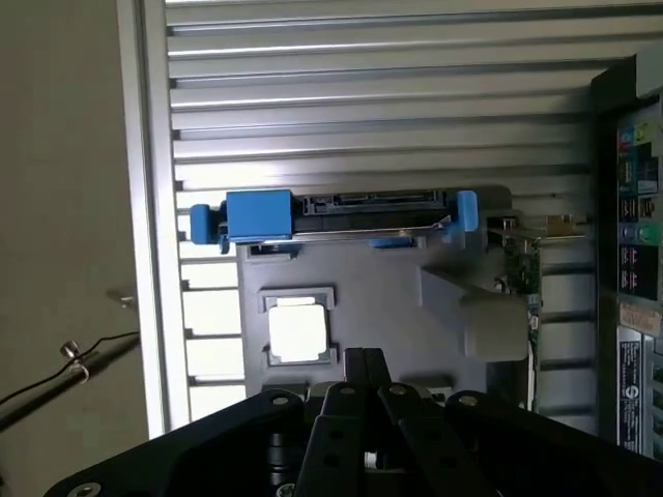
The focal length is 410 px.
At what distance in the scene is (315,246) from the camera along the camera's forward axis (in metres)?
0.32

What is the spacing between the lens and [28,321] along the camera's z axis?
1246 mm

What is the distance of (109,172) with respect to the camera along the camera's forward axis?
3.945 ft

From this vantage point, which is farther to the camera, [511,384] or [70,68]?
[70,68]

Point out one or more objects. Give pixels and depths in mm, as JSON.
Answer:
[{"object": "hard drive", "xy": [351, 212], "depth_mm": 169}, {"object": "holder", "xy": [384, 311], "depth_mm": 321}, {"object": "cpu", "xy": [297, 331], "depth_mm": 308}]

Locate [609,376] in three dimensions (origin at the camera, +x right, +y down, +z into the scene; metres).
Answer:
(0.219, 0.097, 0.317)

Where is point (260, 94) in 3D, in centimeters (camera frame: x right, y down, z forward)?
(-5.5, -12.4, 31.9)

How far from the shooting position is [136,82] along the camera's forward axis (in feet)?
1.03

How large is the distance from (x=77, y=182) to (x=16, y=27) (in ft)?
1.60

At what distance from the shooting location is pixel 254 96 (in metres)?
0.32

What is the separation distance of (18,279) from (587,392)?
1.48 metres

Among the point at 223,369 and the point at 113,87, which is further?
the point at 113,87

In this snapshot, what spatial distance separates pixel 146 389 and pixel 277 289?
0.457 ft

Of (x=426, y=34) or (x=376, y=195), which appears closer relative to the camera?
(x=376, y=195)

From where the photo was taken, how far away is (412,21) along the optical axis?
1.030 ft

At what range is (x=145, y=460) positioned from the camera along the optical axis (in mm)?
79

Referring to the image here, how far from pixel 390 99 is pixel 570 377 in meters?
0.27

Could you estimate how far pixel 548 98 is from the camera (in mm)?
315
